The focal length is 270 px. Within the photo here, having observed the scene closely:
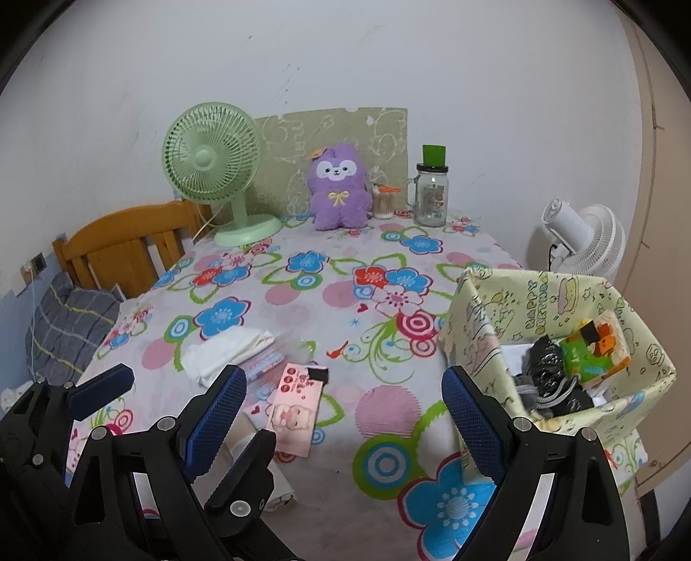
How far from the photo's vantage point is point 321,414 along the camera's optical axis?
216 millimetres

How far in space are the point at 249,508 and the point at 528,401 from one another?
198 millimetres

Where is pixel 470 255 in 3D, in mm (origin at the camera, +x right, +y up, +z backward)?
(233, 75, -444)

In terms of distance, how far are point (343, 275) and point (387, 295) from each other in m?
0.084

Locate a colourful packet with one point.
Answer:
(596, 350)

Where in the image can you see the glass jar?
[431, 194]

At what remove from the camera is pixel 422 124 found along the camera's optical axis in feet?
1.817

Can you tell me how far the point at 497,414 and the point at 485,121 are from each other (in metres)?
0.756

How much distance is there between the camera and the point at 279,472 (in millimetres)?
159

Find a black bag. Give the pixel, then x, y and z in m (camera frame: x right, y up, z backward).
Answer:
(546, 363), at (0.189, -0.062, -0.188)

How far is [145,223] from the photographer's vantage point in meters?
0.653

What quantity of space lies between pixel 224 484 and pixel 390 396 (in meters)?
0.180

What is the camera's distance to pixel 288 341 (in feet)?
0.870

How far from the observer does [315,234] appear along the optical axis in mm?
564

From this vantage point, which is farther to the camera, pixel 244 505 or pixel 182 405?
pixel 182 405

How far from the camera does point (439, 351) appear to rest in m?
0.267

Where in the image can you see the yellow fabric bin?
[557, 341]

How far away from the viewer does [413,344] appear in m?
0.278

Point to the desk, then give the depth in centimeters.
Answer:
(302, 302), 35.6 centimeters

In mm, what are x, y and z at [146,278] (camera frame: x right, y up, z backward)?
(-714, 62, -770)

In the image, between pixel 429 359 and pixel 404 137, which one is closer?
pixel 429 359

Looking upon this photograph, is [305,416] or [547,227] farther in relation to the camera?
[547,227]

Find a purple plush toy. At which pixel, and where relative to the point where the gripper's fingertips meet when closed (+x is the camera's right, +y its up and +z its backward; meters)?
[339, 188], offset (-0.009, 0.269, -0.413)
